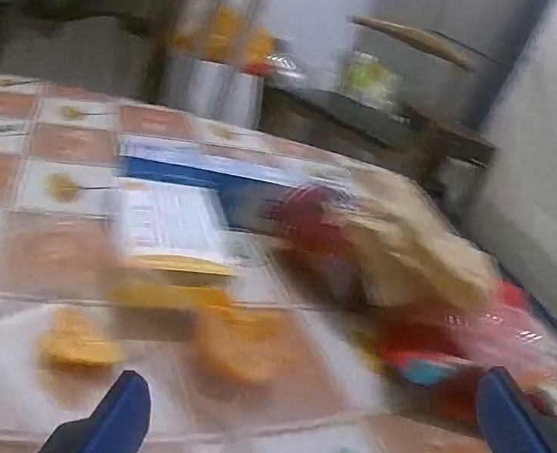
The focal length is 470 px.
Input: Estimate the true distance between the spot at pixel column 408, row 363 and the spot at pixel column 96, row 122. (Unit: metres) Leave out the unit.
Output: 0.42
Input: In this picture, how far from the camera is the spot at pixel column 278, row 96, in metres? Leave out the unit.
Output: 1.33
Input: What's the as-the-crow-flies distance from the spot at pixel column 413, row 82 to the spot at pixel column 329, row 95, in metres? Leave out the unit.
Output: 0.65
